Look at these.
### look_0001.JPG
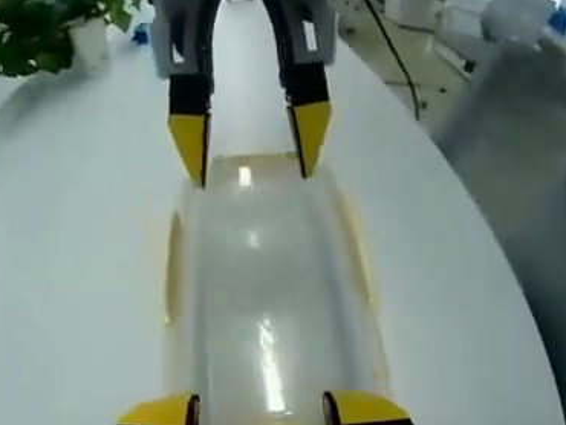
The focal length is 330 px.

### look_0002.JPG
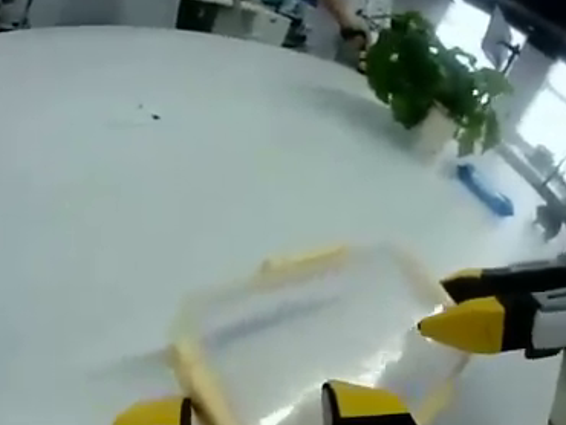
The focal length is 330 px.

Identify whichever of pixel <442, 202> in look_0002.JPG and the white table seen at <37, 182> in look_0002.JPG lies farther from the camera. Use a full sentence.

Between pixel <442, 202> in look_0002.JPG and the white table seen at <37, 182> in look_0002.JPG, the one lying at greater depth is pixel <442, 202> in look_0002.JPG.

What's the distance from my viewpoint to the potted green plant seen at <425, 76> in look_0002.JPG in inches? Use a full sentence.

The potted green plant seen at <425, 76> in look_0002.JPG lies at roughly 22.9 inches from the camera.

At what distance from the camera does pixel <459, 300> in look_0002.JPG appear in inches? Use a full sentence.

From where the picture was taken, pixel <459, 300> in look_0002.JPG is about 8.1 inches away.

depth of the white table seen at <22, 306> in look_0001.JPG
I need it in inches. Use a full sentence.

The estimated depth of the white table seen at <22, 306> in look_0001.JPG from the camera is 8.6 inches.

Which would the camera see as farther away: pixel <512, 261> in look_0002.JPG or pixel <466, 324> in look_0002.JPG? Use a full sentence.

Out of pixel <512, 261> in look_0002.JPG and pixel <466, 324> in look_0002.JPG, the one further from the camera is pixel <512, 261> in look_0002.JPG.

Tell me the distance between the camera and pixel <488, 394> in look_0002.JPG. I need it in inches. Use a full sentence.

From where the picture was taken, pixel <488, 394> in look_0002.JPG is about 9.5 inches away.

